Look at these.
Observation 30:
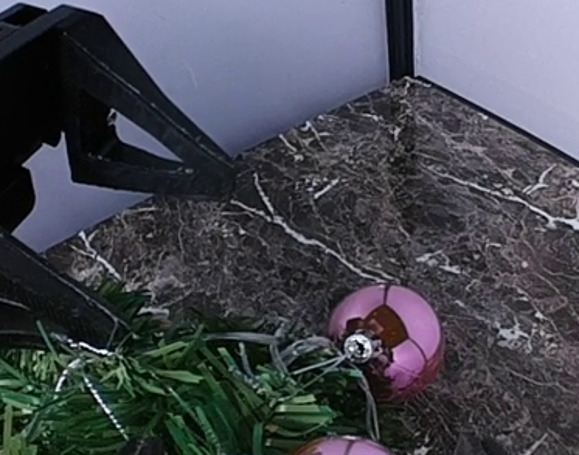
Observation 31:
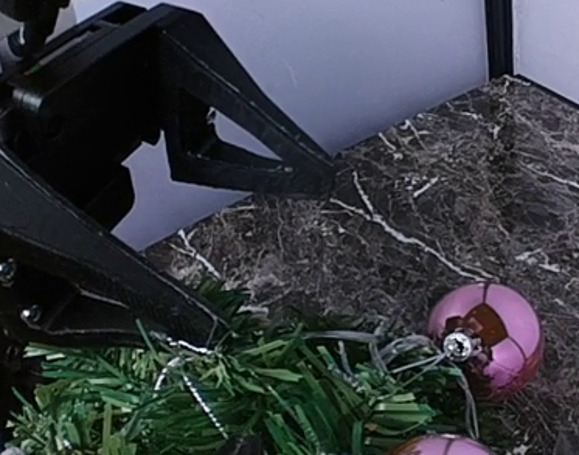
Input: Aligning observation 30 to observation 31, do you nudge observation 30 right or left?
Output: right
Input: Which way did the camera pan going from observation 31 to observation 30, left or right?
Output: right
